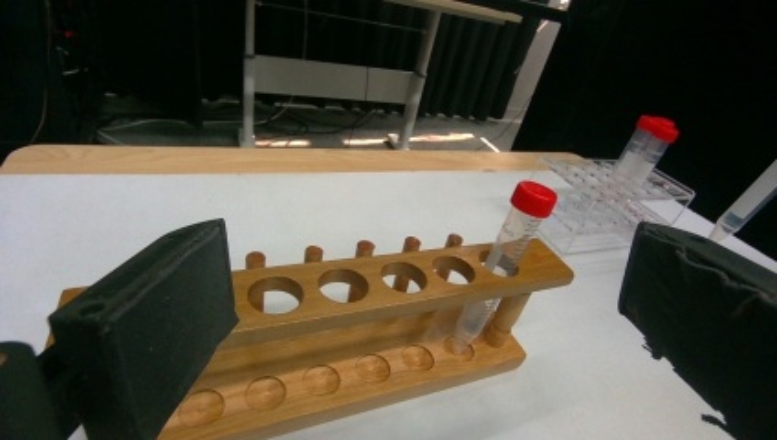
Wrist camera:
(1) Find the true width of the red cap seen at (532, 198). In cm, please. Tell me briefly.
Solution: The red cap seen at (532, 198) is approximately 2.0 centimetres in width.
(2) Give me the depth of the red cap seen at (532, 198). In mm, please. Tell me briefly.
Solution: The red cap seen at (532, 198) sits 193 millimetres from the camera.
